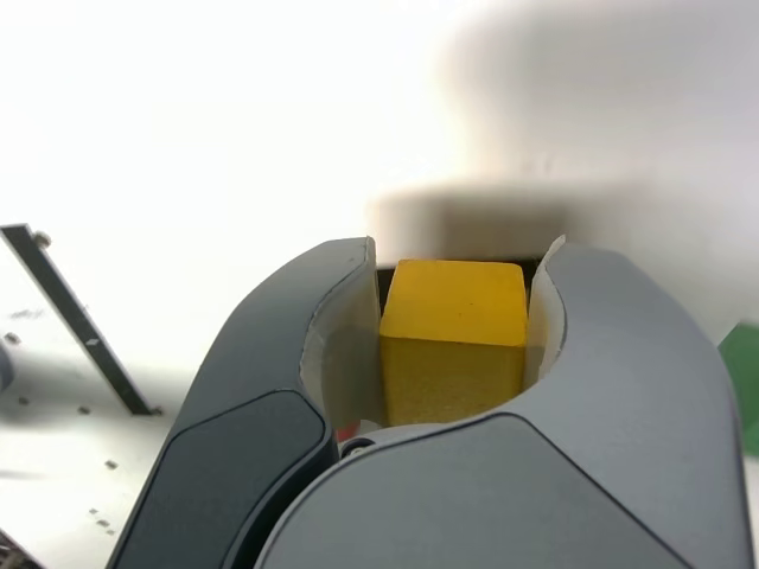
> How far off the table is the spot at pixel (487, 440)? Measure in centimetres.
14.0 cm
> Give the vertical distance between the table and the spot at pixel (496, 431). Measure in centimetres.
13.8 cm
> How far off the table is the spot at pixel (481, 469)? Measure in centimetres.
14.4 cm
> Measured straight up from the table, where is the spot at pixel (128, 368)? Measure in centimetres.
0.0 cm
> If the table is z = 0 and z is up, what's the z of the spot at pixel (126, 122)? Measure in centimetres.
0.0 cm
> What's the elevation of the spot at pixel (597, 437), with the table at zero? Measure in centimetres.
13.8 cm
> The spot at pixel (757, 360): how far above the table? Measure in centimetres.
1.8 cm
